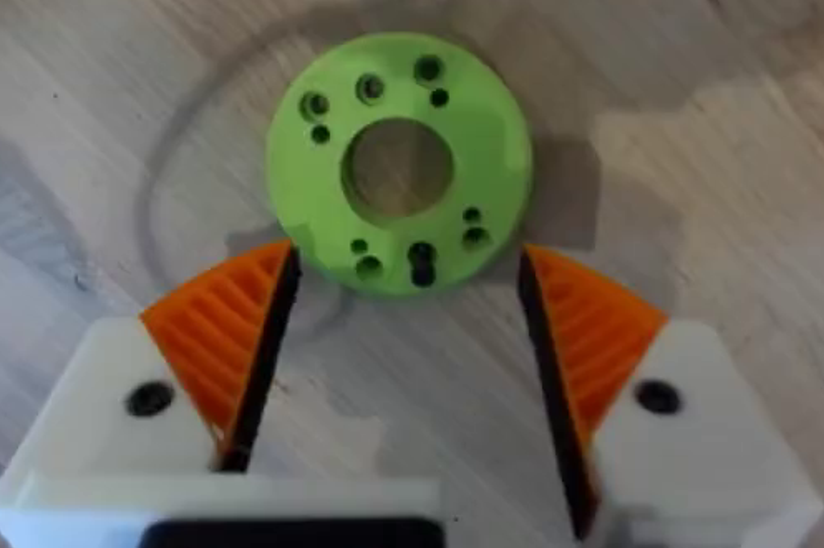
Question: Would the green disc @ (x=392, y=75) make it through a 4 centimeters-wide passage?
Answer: No.

